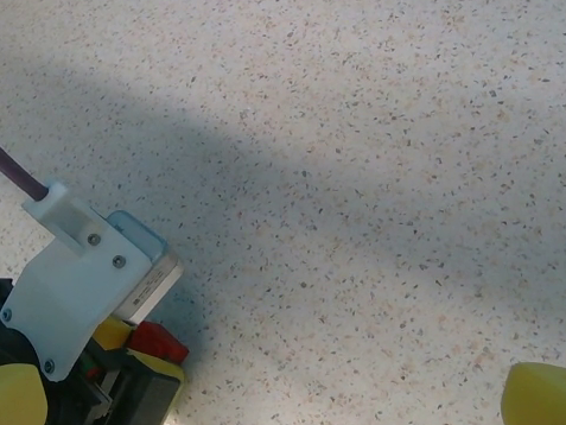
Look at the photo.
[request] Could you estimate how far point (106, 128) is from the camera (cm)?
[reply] 39.4 centimetres.
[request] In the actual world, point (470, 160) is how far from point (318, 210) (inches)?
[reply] 3.7 inches.
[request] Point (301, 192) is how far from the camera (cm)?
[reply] 30.6 centimetres.
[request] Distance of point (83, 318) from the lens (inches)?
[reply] 7.7 inches.
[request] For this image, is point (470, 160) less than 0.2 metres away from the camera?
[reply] No.
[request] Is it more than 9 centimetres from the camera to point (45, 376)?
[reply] Yes.
